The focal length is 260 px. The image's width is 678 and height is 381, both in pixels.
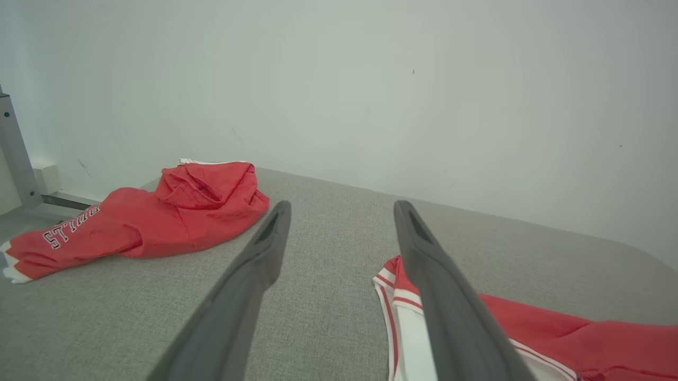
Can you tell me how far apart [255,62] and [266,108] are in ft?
0.352

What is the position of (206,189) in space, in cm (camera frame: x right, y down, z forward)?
(-16.4, -1.6, 31.6)

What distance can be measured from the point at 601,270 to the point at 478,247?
0.225m

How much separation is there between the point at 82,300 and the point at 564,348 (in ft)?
1.463

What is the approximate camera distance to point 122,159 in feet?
2.408

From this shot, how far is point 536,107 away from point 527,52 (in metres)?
0.128

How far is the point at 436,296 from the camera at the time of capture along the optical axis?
68 millimetres

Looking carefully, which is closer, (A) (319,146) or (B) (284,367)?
(B) (284,367)

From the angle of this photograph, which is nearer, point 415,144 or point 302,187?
point 302,187

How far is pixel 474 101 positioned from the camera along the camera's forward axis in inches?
23.77

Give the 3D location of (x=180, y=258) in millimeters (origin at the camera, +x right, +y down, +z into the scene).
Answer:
(-171, 61, 273)

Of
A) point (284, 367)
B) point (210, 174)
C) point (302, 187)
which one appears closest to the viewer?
point (284, 367)

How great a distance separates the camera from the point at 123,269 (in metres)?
0.251

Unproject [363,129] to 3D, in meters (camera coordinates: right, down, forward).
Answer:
(0.059, -0.184, 0.649)

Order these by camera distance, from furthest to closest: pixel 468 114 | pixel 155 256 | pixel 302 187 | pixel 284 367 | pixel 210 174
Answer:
pixel 468 114, pixel 302 187, pixel 210 174, pixel 155 256, pixel 284 367

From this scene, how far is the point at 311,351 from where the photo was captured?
21.4 centimetres

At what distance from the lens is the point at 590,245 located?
0.489 metres

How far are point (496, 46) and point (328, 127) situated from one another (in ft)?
1.365

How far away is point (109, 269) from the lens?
0.249m

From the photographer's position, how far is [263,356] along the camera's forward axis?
0.672ft

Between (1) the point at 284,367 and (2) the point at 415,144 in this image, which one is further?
(2) the point at 415,144

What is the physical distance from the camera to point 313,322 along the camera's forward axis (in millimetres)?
236

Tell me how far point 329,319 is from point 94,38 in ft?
2.873
